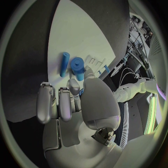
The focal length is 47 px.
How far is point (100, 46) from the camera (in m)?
0.125
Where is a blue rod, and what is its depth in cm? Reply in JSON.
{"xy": [64, 64], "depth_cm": 8.8}
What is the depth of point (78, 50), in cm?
10.0
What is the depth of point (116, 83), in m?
2.241
